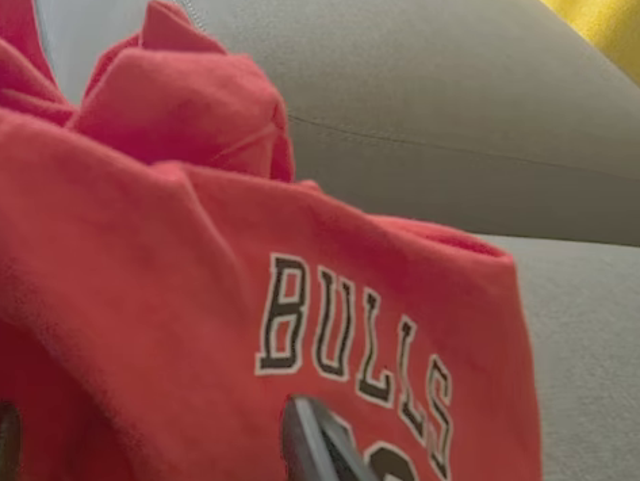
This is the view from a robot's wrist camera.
* **point (485, 214) camera distance:** 56.2 cm
* **direct distance point (127, 18)–point (602, 221):** 42.8 cm
* **point (562, 291) distance to camera:** 37.8 cm
* **point (602, 221) depth value:** 62.4 cm
* **nearer item, point (416, 88) vs point (292, 367):** Point (292, 367)
